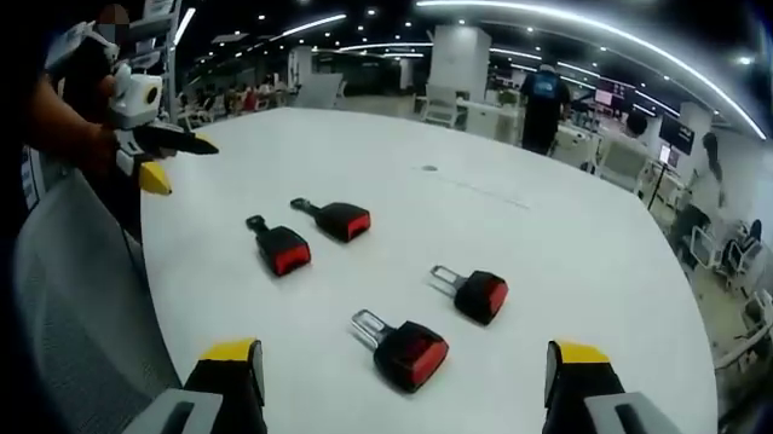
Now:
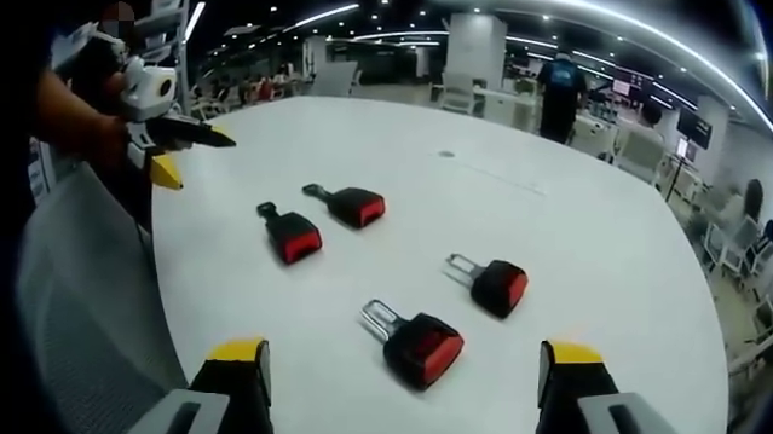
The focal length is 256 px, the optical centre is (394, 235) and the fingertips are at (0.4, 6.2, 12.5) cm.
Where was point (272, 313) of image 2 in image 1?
[264, 323]
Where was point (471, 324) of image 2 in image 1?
[455, 331]
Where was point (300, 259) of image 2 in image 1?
[290, 272]
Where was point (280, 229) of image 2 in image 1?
[269, 242]
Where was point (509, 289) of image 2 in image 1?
[491, 298]
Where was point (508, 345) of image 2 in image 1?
[492, 349]
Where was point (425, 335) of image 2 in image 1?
[412, 342]
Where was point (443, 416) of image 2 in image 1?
[431, 418]
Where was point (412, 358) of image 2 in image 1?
[401, 362]
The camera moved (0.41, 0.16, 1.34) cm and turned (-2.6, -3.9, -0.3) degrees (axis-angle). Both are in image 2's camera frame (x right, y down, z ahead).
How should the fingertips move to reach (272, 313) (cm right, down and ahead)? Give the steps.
In image 1: (264, 323)
Lens distortion: too large to triangulate
Estimated depth ≈ 22.3 cm
Right of the camera ≈ -12.0 cm
Down from the camera ≈ 7.7 cm
Offset = (right, down, depth) − fingertips = (-12.0, 7.7, 22.3) − (0.4, 6.2, 12.5) = (-12.4, 1.5, 9.8) cm
Is that point where the fingertips would close? no
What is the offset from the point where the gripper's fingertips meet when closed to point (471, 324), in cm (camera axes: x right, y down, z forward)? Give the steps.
In image 1: (455, 331)
Lens distortion: small
Without the rotation = (455, 331) rotated by (2.6, 3.9, 0.3) degrees = (472, 320)
Parallax in y = 320 − 324 = -4 px, too small to triangulate
Estimated depth ≈ 22.9 cm
Right of the camera ≈ 7.4 cm
Down from the camera ≈ 8.7 cm
Offset = (right, down, depth) − fingertips = (7.4, 8.7, 22.9) − (0.4, 6.2, 12.5) = (7.0, 2.5, 10.4) cm
Is that point where the fingertips would close? no
